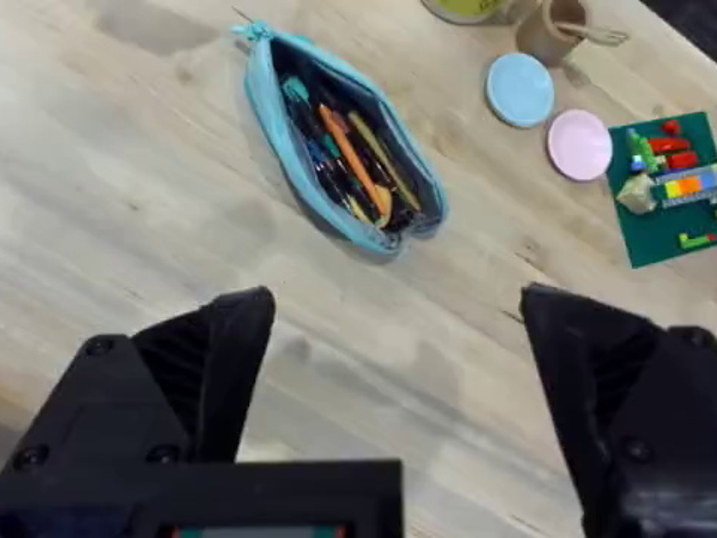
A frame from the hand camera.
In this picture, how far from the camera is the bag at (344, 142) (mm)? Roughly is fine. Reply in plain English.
It's about 499 mm away.
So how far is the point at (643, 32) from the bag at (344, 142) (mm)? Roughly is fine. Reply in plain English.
roughly 412 mm
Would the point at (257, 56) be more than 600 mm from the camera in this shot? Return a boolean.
false
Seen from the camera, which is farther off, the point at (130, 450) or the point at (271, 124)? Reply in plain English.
The farther one is the point at (271, 124).
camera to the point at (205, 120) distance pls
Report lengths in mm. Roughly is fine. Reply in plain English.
515 mm from the camera.
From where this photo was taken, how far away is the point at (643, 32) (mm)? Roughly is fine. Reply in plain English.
It's roughly 629 mm from the lens.
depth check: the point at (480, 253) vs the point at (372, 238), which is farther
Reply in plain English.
That would be the point at (480, 253).
